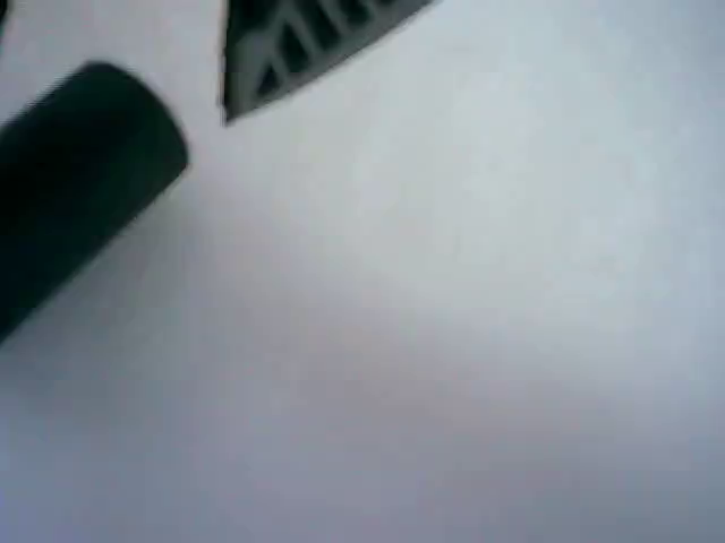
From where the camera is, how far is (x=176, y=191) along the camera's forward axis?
16.8 cm

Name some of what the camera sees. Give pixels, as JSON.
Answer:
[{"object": "black sleeve", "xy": [79, 171]}]
